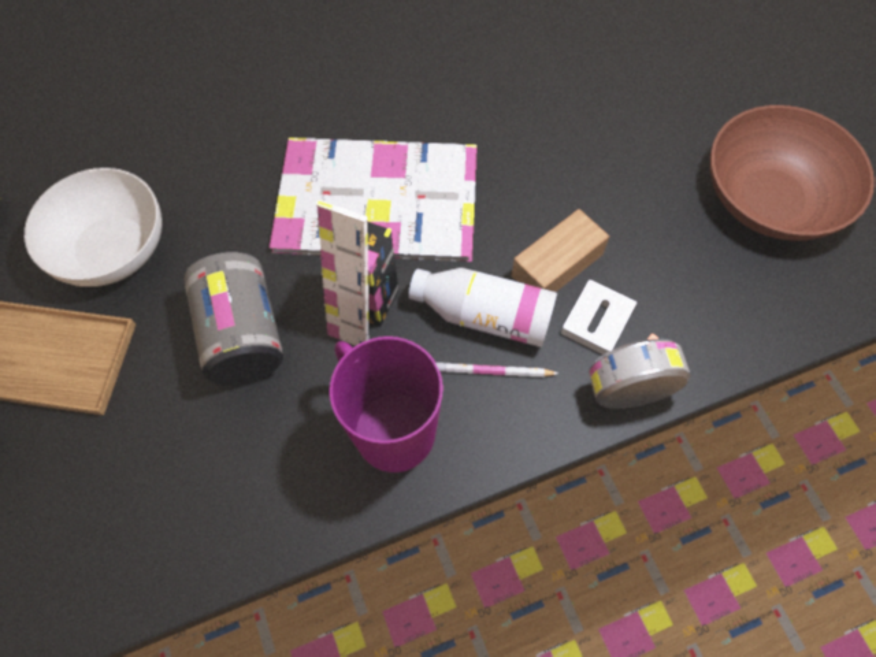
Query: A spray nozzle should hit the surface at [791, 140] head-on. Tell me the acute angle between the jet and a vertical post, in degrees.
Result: 48°
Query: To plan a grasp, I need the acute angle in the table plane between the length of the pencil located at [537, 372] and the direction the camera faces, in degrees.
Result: 85°
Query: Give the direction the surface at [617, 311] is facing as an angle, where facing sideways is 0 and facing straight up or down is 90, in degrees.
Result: 89°
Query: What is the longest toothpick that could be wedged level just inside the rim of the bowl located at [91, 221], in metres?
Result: 0.128 m
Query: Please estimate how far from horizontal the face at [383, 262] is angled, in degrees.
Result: 90°
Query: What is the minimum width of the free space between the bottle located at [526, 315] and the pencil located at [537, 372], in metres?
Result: 0.021 m
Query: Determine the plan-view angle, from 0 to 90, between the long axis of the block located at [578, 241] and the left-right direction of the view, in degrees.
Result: 40°
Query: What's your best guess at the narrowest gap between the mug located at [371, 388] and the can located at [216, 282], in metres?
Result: 0.058 m
